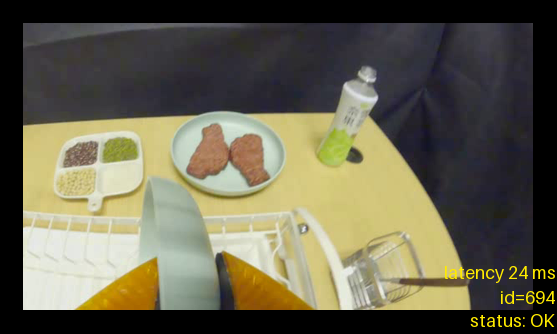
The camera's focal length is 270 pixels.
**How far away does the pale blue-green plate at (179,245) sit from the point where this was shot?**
Roughly 11.2cm.

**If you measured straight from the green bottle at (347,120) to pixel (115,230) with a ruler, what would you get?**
About 41.9cm, straight-line.

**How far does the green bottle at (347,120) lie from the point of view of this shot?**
Estimated at 44.8cm.

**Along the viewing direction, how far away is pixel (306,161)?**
Roughly 53.1cm.

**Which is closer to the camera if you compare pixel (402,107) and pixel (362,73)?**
It looks like pixel (362,73) is nearer.

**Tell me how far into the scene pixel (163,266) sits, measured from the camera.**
10.0cm.

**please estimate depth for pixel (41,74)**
I'd estimate 39.6cm.

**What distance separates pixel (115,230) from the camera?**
Depth: 32.5cm.

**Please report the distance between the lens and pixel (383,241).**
About 35.6cm.

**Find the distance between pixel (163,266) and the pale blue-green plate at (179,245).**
Looks like 1.5cm.

